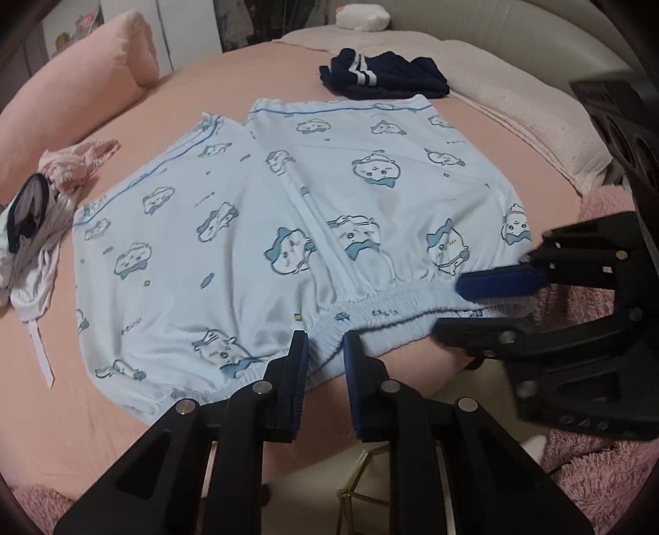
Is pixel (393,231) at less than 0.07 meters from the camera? no
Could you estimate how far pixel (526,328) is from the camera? 0.082 meters
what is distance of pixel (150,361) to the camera 0.123 meters
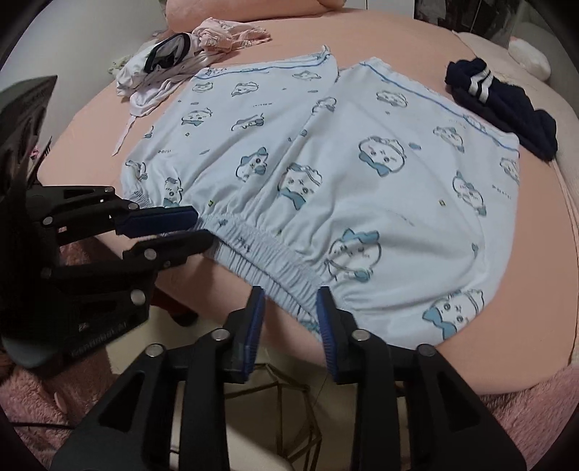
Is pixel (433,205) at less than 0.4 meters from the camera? yes
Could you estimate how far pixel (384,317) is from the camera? 0.126 meters
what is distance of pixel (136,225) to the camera 0.123 meters
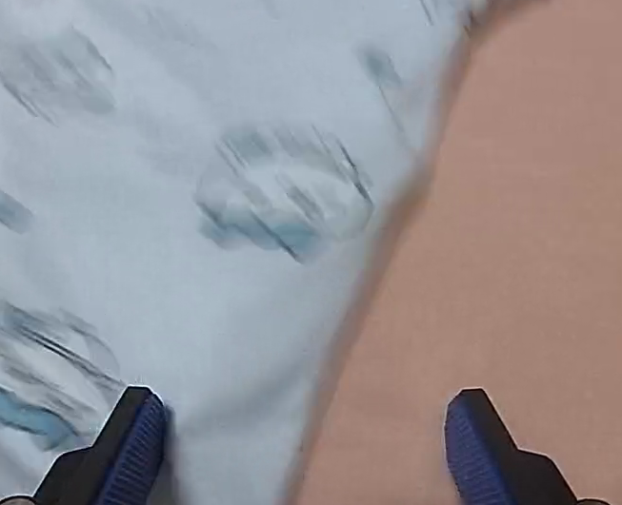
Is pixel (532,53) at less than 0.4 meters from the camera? yes
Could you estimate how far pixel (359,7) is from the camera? 0.187 meters
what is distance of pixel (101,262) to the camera 0.142 meters
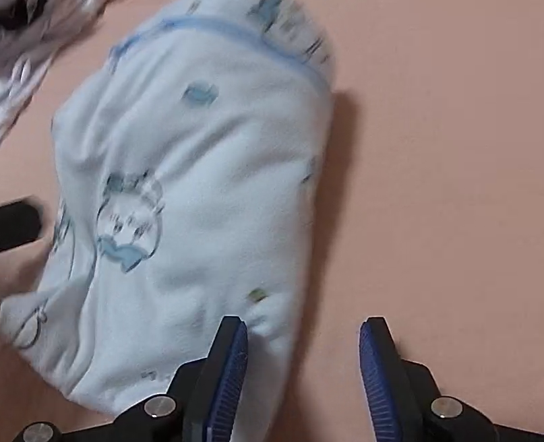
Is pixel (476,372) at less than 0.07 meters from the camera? no
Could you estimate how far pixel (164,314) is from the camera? 0.135 meters
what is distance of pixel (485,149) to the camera 0.164 meters
